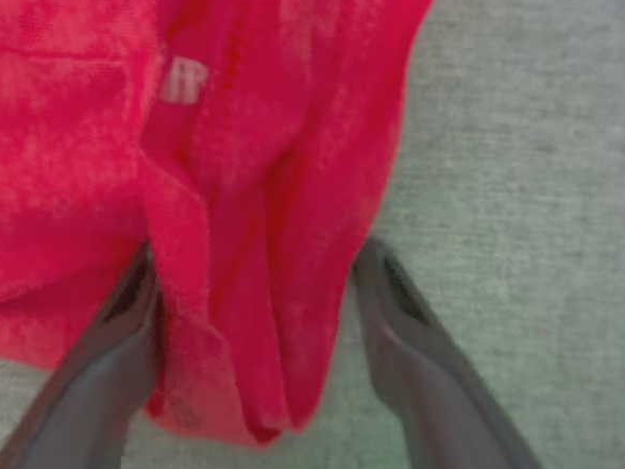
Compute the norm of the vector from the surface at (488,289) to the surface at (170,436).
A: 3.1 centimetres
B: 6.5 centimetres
B

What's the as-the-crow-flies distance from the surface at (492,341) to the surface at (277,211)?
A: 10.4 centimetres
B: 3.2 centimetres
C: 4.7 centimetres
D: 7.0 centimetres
C

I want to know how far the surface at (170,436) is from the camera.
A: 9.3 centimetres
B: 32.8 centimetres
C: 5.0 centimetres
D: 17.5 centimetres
A

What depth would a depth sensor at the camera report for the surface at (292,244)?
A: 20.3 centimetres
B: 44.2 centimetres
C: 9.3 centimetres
C

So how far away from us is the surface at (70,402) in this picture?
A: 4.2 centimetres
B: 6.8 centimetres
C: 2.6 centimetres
B

